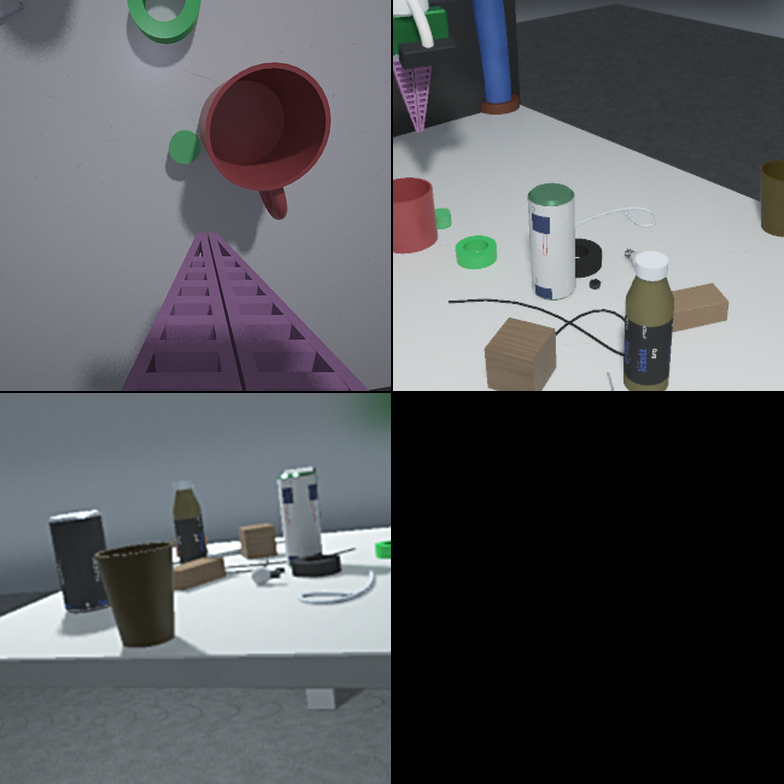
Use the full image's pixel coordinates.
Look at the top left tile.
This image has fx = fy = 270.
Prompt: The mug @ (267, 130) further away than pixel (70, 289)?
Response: No.

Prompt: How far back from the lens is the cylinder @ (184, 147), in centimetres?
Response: Around 22.3 cm.

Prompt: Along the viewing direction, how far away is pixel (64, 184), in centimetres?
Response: It's 25.0 cm away.

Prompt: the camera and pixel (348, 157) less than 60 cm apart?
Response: Yes.

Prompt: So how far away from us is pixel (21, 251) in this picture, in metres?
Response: It's roughly 0.270 m from the lens.

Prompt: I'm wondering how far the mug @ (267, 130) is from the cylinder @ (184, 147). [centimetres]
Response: About 7.5 cm apart.

